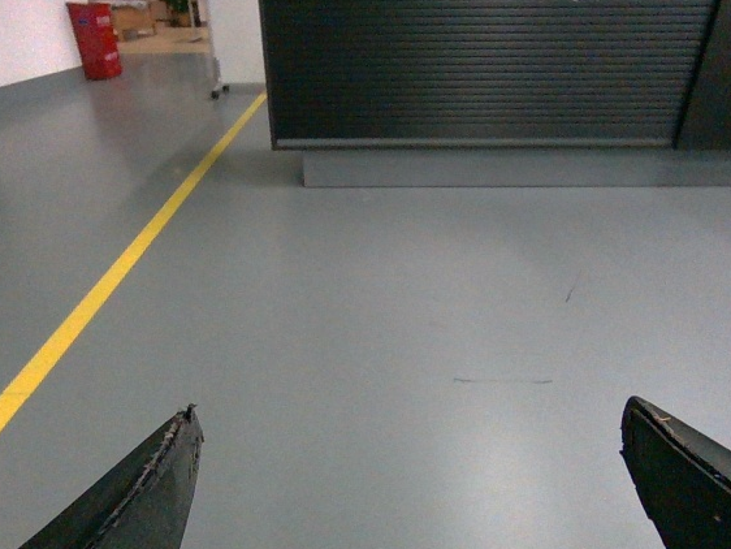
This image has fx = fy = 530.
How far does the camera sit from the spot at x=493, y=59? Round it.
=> 1.6 m
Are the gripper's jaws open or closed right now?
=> They're open.
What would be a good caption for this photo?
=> A robot's open gripper looks out over a bare grey floor toward a dark slatted panel.
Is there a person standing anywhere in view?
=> No, nobody can be seen in the photo.
